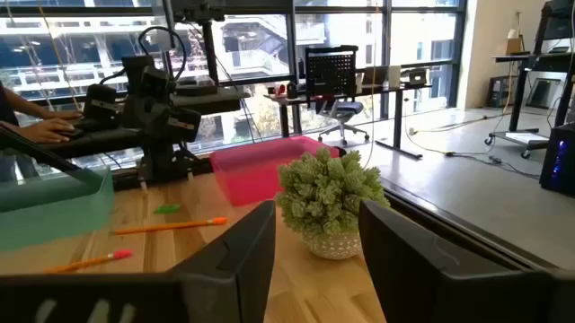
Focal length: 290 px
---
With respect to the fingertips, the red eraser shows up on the left side of the frame.
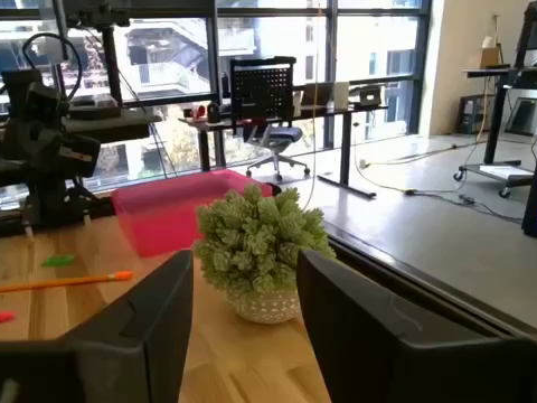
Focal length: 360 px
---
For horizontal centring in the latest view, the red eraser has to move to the right.
